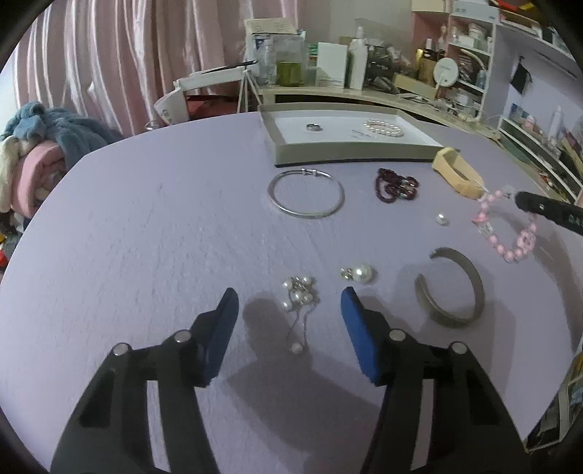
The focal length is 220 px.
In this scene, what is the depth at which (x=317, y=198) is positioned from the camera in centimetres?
20.1

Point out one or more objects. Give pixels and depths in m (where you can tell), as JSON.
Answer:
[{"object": "dark red bead strand", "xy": [395, 184]}, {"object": "pearl cluster earring", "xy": [299, 292], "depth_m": 0.136}, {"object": "grey cuff", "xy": [452, 288], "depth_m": 0.135}, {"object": "small pearl", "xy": [442, 219], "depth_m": 0.178}, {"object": "silver bangle", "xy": [305, 193]}, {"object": "pearl stud", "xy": [359, 274], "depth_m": 0.139}]

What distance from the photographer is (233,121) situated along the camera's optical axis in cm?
35.4

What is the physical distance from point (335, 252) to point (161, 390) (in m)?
0.138

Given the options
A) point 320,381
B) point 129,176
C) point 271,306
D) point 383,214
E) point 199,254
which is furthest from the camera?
point 129,176

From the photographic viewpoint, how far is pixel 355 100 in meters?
0.696

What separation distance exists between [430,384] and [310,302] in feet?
0.311

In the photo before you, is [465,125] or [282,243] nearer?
[282,243]

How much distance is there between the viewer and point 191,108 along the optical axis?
606 millimetres

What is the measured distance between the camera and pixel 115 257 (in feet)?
0.499

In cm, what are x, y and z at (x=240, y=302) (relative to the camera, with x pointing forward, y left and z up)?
(13.3, 3.1, -3.9)

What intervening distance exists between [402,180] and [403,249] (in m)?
0.096

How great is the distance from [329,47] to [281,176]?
735mm

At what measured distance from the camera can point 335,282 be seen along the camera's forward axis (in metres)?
0.143

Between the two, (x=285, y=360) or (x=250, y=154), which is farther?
(x=250, y=154)

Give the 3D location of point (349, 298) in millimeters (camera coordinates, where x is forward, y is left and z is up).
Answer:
(105, -29, -29)

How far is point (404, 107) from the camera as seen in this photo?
2.048ft

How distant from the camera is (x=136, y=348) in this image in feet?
0.344
